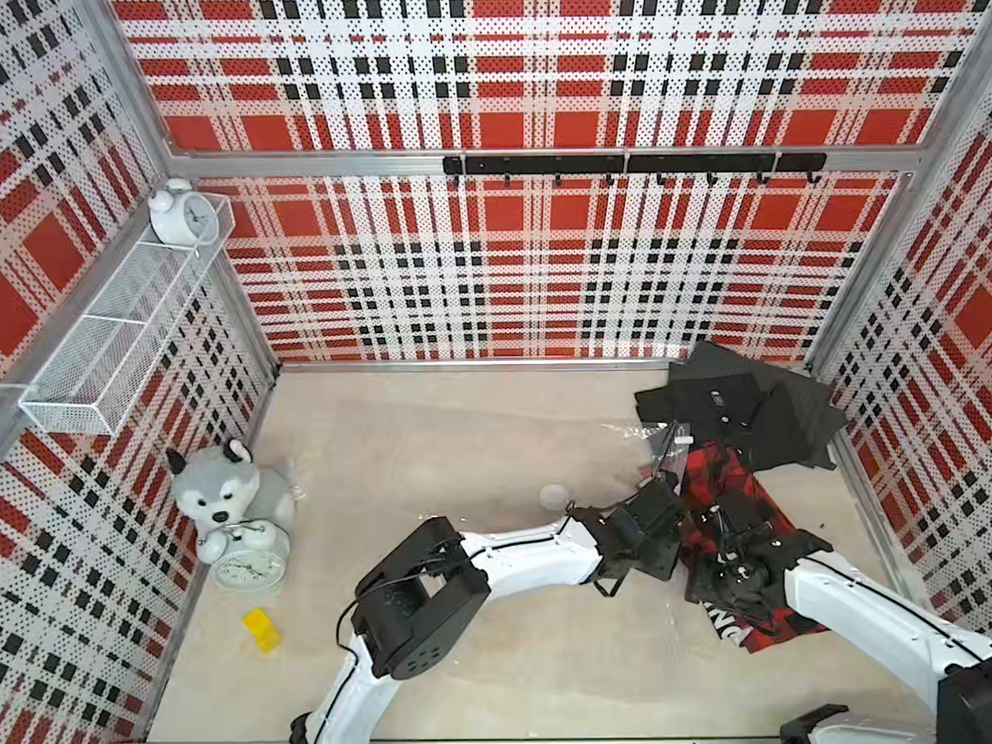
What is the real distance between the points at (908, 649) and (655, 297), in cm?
82.9
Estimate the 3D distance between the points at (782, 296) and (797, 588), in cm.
75.1
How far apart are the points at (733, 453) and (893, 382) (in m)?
0.311
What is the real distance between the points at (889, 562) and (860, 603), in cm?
54.0
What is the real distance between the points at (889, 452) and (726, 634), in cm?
48.7
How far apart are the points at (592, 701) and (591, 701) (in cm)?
0.1
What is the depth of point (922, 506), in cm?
96.7
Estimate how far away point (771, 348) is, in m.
1.257
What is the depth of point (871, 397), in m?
1.099
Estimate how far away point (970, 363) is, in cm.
85.8
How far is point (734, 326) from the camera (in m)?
1.233
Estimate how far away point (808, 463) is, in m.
1.067
